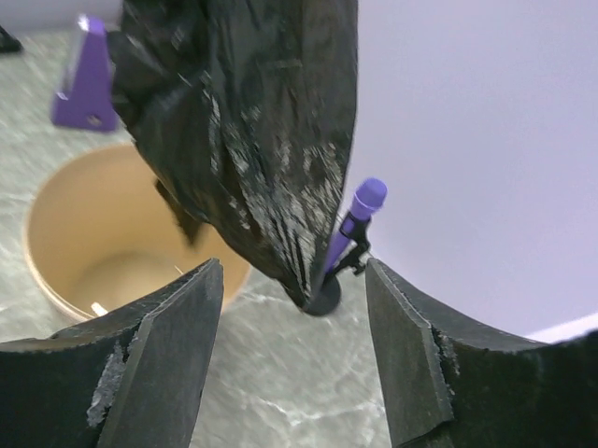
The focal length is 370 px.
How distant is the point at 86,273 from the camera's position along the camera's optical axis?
57.0 cm

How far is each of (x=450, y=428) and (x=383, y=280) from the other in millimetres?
54

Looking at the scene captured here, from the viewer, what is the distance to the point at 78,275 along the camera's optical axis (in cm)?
56.0

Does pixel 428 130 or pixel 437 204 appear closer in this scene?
pixel 428 130

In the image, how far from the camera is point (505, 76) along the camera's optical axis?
0.555 m

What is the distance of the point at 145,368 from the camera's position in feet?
0.263

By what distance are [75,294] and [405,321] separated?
599 mm

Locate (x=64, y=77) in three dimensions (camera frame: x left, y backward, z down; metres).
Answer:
(0.418, -0.630, -0.250)

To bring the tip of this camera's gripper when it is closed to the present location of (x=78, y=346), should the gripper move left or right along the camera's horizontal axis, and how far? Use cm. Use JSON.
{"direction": "left", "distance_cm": 3.2}

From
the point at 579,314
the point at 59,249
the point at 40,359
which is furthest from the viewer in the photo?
the point at 579,314

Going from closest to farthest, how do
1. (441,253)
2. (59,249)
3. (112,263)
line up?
(59,249), (112,263), (441,253)

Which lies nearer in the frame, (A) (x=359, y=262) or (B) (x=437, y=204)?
(A) (x=359, y=262)

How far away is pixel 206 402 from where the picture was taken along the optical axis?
55.5 cm

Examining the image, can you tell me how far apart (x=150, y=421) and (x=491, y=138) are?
0.652m

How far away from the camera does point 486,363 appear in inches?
1.97

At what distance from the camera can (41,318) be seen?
0.517m

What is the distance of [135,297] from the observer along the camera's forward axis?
58.7 centimetres

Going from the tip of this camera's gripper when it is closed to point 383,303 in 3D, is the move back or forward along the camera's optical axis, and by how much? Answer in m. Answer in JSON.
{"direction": "back", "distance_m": 0.033}

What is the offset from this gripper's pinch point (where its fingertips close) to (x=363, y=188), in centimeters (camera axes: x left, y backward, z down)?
(-9.4, -41.7, -7.1)

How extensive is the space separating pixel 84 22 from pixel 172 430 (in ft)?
2.227

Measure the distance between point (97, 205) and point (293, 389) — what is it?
42.3 centimetres

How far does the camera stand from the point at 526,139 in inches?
22.59

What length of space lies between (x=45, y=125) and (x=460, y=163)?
0.764m

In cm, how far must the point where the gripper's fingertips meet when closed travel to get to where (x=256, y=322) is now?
54.0

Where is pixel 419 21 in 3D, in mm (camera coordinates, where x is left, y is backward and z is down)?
(-185, -595, -327)

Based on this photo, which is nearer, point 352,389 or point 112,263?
point 112,263

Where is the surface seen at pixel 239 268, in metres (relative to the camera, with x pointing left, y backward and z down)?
(0.081, -0.452, 0.057)
